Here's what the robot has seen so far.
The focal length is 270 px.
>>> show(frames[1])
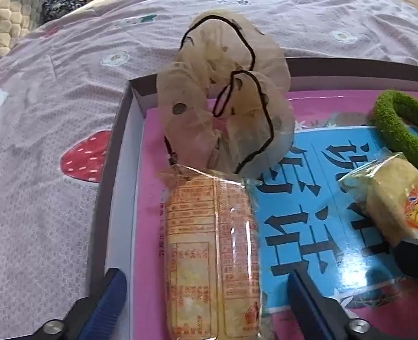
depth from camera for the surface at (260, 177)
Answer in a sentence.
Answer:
The distance between the lens and the surface at (260, 177) is 16.0 cm.
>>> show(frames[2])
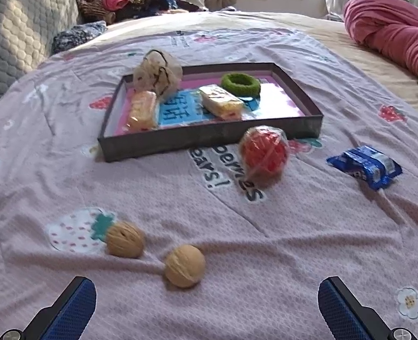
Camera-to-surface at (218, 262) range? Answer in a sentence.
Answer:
The distance between the lens and the surface at (218, 262) is 20.1 cm.
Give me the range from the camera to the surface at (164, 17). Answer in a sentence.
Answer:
Seen from the camera, the surface at (164, 17) lies at a depth of 141.9 cm.
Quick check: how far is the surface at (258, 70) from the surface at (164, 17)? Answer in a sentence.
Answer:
The surface at (258, 70) and the surface at (164, 17) are 121.9 cm apart.
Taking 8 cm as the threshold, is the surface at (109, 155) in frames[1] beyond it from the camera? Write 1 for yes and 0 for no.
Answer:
1
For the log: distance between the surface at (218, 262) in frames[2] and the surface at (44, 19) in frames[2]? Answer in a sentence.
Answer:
Measured in 3D, the distance from the surface at (218, 262) in frames[2] to the surface at (44, 19) in frames[2] is 136.3 cm.
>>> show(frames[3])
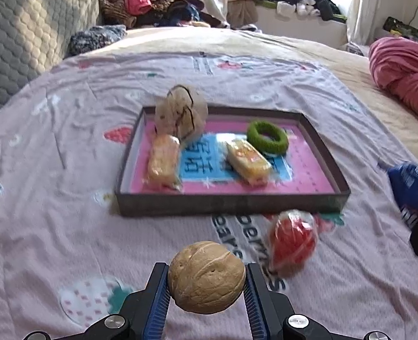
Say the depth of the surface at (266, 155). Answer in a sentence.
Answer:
Along the camera's viewing axis, the surface at (266, 155) is 41.9 cm out.
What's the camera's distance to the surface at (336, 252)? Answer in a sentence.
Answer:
The surface at (336, 252) appears at a camera distance of 27.1 cm.
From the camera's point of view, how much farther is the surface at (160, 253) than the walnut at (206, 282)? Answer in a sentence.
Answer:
The offset in depth of the surface at (160, 253) relative to the walnut at (206, 282) is 17.1 cm.
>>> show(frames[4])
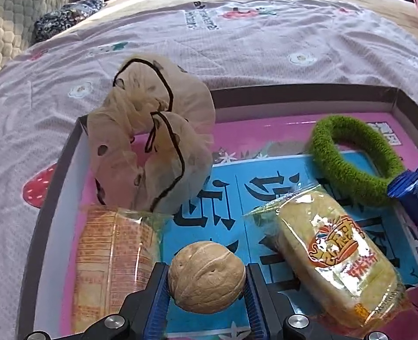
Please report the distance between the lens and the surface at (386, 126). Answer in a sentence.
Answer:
From where the picture was taken, the surface at (386, 126) is about 20.6 cm away.
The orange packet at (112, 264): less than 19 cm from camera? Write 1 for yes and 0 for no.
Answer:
1
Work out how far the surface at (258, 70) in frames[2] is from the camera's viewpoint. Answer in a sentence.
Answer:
The picture puts the surface at (258, 70) in frames[2] at a depth of 51.1 cm.
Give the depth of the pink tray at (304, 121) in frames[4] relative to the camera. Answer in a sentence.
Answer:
The pink tray at (304, 121) in frames[4] appears at a camera distance of 21.5 cm.
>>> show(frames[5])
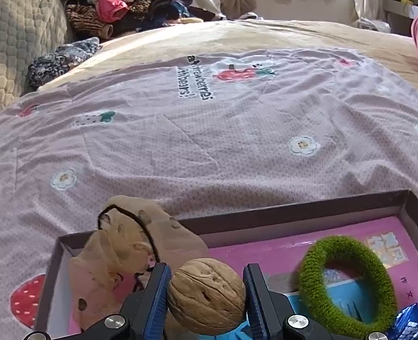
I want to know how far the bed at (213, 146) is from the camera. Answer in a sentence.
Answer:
The camera is separated from the bed at (213, 146) by 29.0 cm.
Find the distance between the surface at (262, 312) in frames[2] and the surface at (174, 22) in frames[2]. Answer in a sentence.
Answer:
The 3D distance between the surface at (262, 312) in frames[2] and the surface at (174, 22) in frames[2] comes to 141.0 cm.
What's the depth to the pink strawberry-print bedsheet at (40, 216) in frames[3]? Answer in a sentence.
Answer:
From the look of it, the pink strawberry-print bedsheet at (40, 216) in frames[3] is 28.5 cm from the camera.
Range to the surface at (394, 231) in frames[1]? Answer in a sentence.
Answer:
The z-distance from the camera to the surface at (394, 231) in frames[1] is 11.0 cm.
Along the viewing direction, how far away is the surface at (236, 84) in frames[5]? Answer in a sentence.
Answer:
Measured from the camera, the surface at (236, 84) in frames[5] is 42.8 cm away.
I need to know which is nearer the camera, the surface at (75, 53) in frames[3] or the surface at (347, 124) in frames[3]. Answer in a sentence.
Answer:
Between the surface at (75, 53) in frames[3] and the surface at (347, 124) in frames[3], the lens is nearest to the surface at (347, 124) in frames[3].
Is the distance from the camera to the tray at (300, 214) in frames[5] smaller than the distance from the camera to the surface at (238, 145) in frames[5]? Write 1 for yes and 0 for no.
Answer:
1
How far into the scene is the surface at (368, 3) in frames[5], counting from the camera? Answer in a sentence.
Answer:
From the look of it, the surface at (368, 3) in frames[5] is 187.1 cm from the camera.
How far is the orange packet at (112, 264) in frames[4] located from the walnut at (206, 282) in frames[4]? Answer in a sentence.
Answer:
The vector from the orange packet at (112, 264) in frames[4] to the walnut at (206, 282) in frames[4] has a length of 5.1 cm.
